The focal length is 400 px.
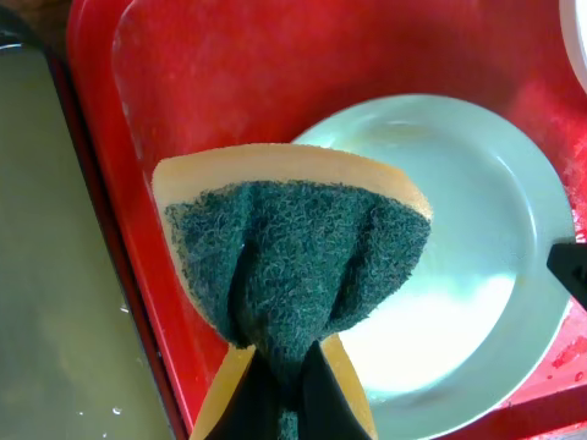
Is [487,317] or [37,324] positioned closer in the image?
[37,324]

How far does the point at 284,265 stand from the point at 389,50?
16.2 cm

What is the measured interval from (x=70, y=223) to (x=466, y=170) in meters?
0.206

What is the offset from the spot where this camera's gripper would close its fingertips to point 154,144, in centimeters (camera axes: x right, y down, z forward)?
(-6.6, -7.1, 9.8)

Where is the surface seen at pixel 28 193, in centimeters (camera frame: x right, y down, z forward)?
(-12.8, -1.3, 18.9)

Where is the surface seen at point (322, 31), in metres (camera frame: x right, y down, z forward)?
(0.014, -0.092, 0.193)

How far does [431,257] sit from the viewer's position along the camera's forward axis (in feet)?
0.723

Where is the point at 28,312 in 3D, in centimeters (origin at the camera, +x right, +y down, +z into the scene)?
(-13.5, 4.7, 20.0)

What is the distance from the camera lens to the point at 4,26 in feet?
0.559

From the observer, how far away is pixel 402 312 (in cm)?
22.4

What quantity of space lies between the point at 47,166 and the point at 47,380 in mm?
113

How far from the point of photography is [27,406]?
0.687 feet

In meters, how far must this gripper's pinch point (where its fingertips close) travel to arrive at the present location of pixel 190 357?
0.134

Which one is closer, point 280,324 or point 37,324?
point 280,324

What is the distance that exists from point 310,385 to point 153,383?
177 mm

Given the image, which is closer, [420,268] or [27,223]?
[27,223]

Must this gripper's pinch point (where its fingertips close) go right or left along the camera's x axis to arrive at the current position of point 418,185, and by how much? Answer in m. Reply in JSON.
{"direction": "right", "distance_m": 0.068}

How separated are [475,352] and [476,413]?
0.114 ft

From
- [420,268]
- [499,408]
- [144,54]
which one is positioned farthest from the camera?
[499,408]

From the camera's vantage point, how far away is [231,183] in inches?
2.86

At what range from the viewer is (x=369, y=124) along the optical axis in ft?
0.654

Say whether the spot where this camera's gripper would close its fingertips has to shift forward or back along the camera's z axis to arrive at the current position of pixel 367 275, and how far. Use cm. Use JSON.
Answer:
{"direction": "back", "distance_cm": 1.7}

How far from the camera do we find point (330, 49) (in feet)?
0.638

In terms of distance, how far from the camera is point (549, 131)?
0.216 meters

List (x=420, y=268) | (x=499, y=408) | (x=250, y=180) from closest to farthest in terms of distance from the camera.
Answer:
(x=250, y=180), (x=420, y=268), (x=499, y=408)

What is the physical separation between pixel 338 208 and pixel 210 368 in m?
0.174

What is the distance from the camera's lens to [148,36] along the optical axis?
0.602 ft
